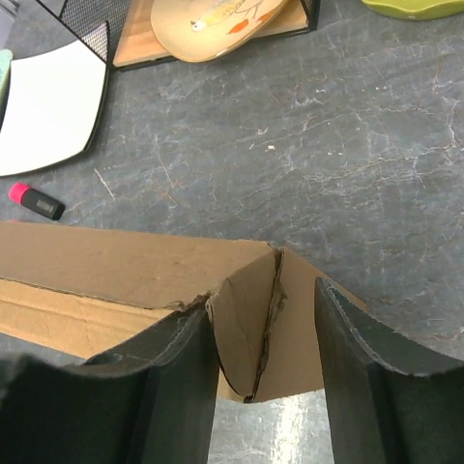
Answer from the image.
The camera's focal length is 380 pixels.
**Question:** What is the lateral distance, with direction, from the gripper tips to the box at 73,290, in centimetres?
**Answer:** Left 7.9 cm.

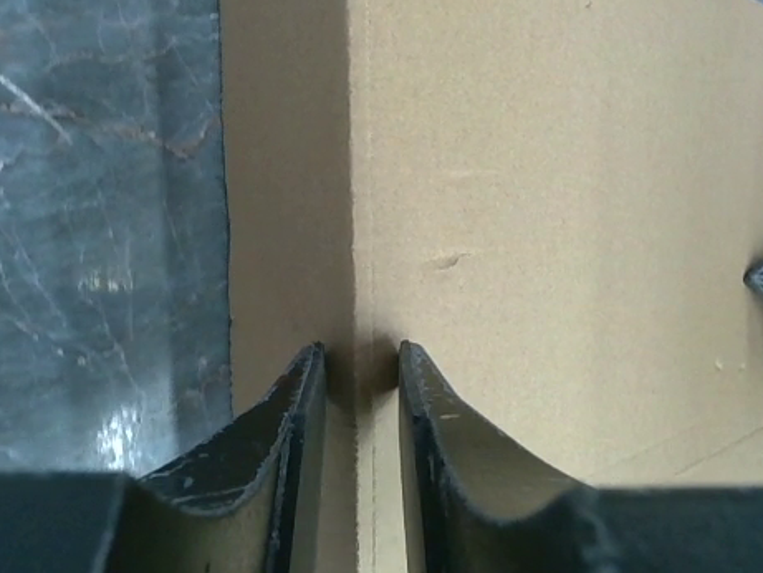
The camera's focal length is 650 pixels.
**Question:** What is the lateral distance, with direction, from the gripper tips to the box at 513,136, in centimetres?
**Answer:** Right 4.0 cm.

